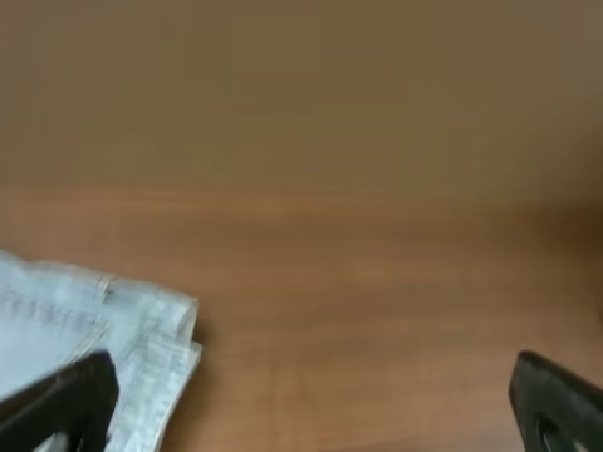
Is the spot at (5, 84) further away from the camera than the spot at (378, 206)? Reply YES or NO.
=> NO.
Camera-to-spot at (184, 104) range? (in centimeters) Digits only.
=> 51.6
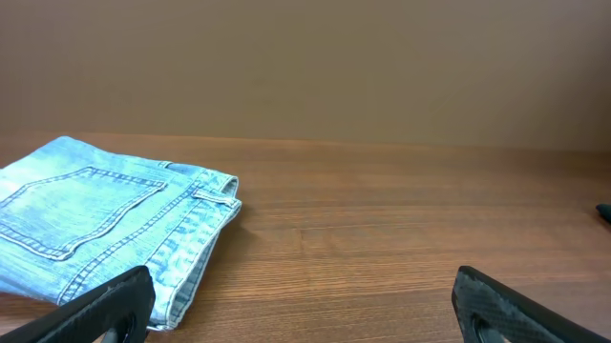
Is the spot at (421, 47) further away from the camera than the spot at (200, 201)? Reply YES or NO.
=> YES.
Camera-to-spot at (448, 114) range? (in centimeters) Digits only.
=> 65.8
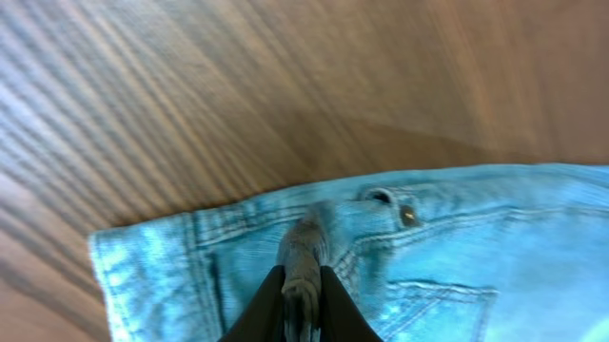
Camera-to-spot at (45, 114) range? (in centimeters) Digits only.
=> 12.0
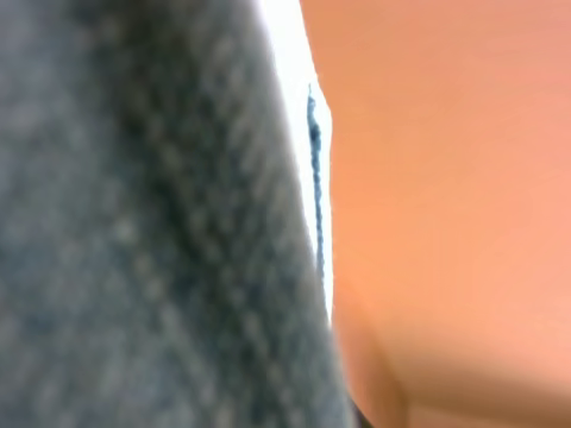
Camera-to-spot at (334, 194) range? (in centimeters) Digits only.
=> 48.1
